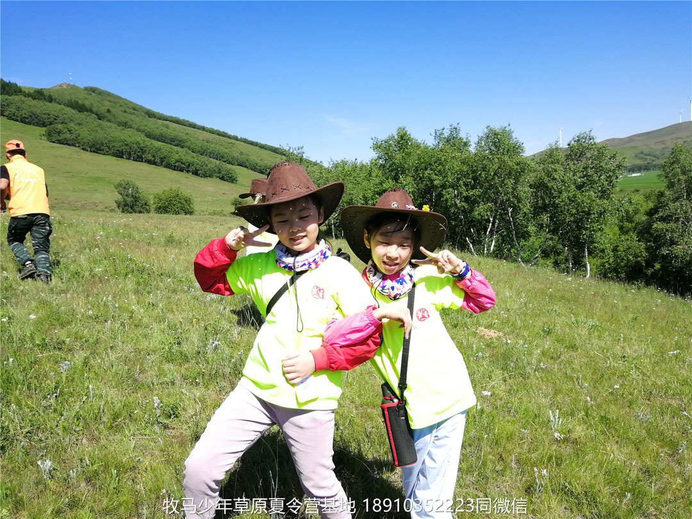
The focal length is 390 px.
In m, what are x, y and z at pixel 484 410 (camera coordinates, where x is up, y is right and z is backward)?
(-1.89, 1.73, -4.84)

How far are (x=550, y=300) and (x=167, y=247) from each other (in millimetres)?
12066

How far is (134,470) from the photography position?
11.8ft

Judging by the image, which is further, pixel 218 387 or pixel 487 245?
pixel 487 245

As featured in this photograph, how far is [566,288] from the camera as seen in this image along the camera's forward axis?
516 inches

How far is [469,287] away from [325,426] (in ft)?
4.62

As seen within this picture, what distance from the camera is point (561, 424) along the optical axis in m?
4.62

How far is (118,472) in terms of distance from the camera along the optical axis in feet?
11.6

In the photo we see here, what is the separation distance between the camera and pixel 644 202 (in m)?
59.7

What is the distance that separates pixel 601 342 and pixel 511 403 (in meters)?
3.64

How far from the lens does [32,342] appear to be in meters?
5.55

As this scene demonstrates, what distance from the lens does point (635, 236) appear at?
51188mm

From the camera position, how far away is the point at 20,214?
828cm

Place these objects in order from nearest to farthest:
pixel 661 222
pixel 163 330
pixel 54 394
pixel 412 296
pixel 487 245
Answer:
1. pixel 412 296
2. pixel 54 394
3. pixel 163 330
4. pixel 661 222
5. pixel 487 245

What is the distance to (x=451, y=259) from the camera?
2.74m

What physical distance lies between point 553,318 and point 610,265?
53927 mm

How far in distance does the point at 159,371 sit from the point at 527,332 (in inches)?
259

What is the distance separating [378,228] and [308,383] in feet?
3.92

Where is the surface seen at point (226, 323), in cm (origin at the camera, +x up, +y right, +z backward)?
(-112, -211, -682)

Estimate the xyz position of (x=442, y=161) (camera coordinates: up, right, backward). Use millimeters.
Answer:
(13143, 12971, -52000)

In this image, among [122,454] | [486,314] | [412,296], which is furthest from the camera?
[486,314]

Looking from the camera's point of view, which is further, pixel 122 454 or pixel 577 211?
pixel 577 211

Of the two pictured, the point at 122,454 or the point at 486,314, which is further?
the point at 486,314
